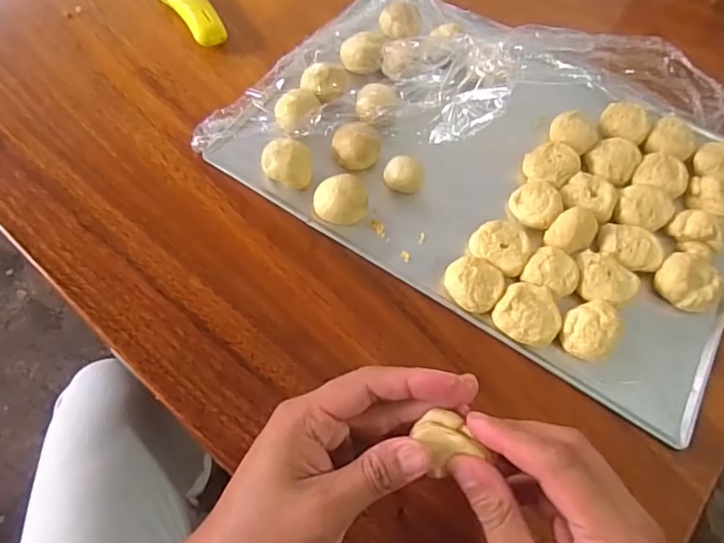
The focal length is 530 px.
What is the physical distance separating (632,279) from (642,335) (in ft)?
0.151

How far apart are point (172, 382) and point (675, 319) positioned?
0.410m

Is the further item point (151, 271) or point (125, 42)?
point (125, 42)

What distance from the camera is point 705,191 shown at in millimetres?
500

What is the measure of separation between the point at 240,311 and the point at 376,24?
342 millimetres

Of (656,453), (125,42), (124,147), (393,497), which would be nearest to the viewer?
(393,497)

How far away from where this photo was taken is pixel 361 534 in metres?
0.359

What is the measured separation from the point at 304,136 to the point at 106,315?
0.223 metres

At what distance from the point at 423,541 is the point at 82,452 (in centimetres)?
35.8

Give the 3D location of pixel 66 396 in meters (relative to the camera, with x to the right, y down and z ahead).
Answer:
(-0.316, 0.133, 0.553)

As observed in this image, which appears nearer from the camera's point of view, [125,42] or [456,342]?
[456,342]

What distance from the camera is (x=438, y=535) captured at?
0.370m

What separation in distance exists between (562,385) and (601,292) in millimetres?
85

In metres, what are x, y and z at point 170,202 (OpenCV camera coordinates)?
(-0.167, -0.060, 0.449)

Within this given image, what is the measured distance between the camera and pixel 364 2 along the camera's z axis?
561 mm

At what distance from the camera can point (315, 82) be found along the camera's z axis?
500mm

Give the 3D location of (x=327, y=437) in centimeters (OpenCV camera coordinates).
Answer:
(-1.9, 8.5, 27.8)

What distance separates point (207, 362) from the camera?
0.393 meters

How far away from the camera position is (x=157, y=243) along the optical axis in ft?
1.421

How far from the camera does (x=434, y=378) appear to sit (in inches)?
11.18

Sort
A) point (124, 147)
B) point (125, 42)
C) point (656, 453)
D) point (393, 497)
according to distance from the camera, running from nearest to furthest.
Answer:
point (393, 497), point (656, 453), point (124, 147), point (125, 42)

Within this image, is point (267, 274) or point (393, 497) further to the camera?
point (267, 274)

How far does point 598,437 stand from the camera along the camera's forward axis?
1.341 ft
